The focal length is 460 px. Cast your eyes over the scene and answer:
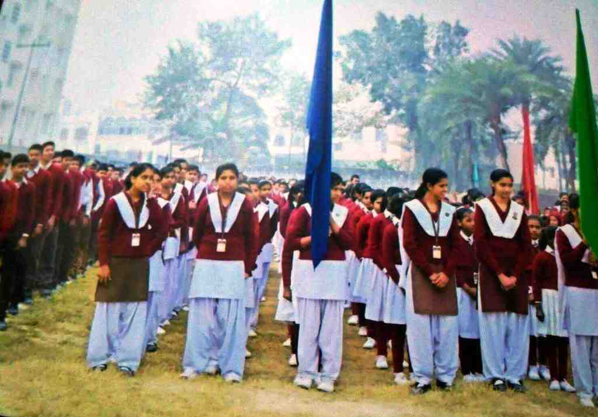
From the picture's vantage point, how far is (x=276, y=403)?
283cm

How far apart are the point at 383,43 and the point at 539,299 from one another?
6555 millimetres

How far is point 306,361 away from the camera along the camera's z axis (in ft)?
10.2

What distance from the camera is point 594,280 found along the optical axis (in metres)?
3.15

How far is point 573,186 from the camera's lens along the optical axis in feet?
22.0

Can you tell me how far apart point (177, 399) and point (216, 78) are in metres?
7.12

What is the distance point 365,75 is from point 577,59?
19.7ft

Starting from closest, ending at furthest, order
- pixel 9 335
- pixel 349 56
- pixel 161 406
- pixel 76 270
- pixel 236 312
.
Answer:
pixel 161 406 → pixel 236 312 → pixel 9 335 → pixel 76 270 → pixel 349 56

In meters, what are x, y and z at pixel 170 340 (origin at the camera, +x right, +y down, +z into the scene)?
(-1.12, 1.16, 4.06)

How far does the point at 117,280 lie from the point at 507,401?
2.66 m

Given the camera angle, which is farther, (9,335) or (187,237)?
(187,237)

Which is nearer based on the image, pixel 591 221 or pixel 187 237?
pixel 591 221

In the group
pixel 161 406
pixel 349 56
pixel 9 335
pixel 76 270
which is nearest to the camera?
pixel 161 406

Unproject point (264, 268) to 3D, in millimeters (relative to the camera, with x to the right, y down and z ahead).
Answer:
(-372, 652, 5059)

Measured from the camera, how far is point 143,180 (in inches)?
127

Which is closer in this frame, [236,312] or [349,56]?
[236,312]

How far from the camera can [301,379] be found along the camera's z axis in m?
3.12

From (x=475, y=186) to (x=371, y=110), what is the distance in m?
2.44

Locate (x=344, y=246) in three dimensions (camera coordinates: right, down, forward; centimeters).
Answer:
(31, 26, 320)

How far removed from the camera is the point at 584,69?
329 cm

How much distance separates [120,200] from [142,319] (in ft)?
2.74

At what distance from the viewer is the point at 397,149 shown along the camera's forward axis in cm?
929

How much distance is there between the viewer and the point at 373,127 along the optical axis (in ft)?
29.7
